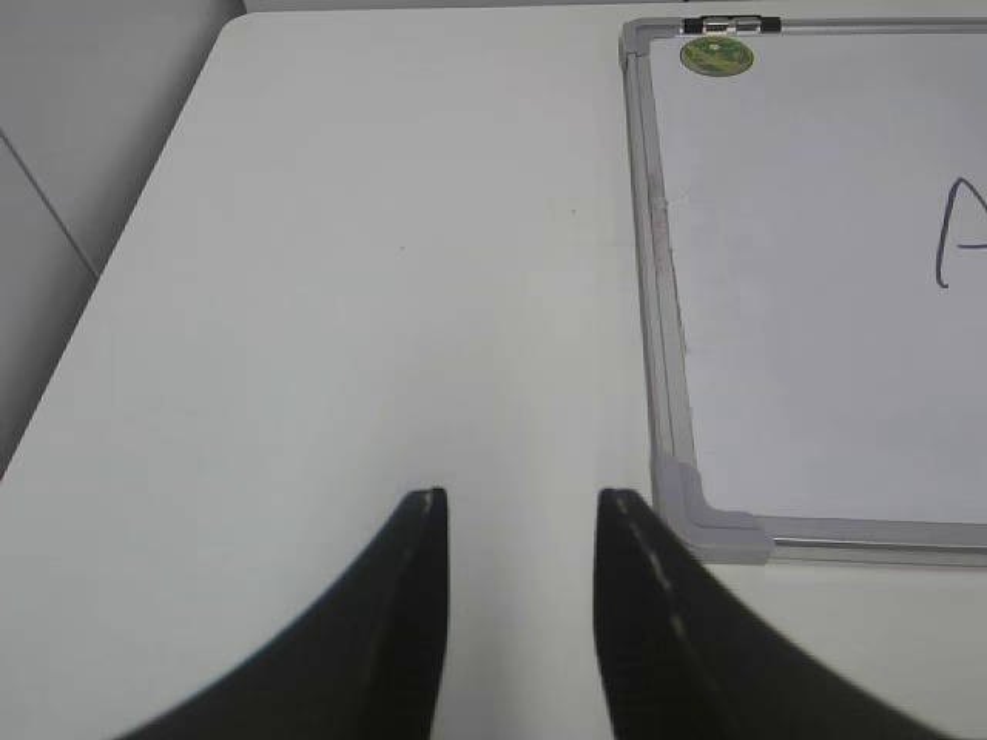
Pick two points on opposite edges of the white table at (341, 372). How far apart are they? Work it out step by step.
Physical span ~ 33.4 cm
Opposite edges: (57, 372), (642, 372)
Span in the image = 642 - 57 = 585 px
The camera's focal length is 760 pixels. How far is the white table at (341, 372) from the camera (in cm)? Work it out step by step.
Depth = focal length * physical span / span in the image = 760 * 33.4 / 585 = 43.4 cm
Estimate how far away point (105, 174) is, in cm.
53.6
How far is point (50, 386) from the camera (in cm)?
43.4
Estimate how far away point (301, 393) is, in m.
0.423
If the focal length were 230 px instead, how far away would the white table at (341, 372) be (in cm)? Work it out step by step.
Depth = focal length * physical span / span in the image = 230 * 33.4 / 585 = 13.1 cm
